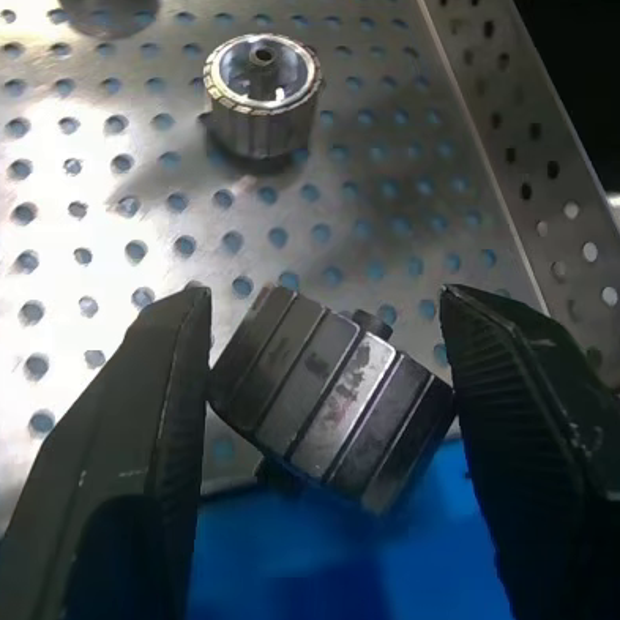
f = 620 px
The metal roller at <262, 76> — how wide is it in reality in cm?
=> around 3 cm
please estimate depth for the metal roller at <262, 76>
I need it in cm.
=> around 20 cm
